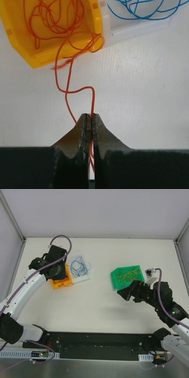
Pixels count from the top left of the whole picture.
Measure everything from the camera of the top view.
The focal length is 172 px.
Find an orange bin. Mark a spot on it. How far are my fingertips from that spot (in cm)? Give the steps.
Where the fingertips would meet: pixel (92, 117), depth ≈ 14.9 cm
Orange bin: pixel (43, 59), depth ≈ 26.4 cm
Ahead = object depth − fingertip depth = 26.4 − 14.9 = 11.5 cm
Right of the fingertips ≈ -7.7 cm
Down from the fingertips ≈ -7.6 cm
Straight-line distance = √(ahead² + right² + down²) = √(11.5² + (-7.7)² + (-7.6)²) = 15.8 cm
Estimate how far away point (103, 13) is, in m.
0.216
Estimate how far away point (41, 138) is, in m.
0.349
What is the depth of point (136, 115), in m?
0.350
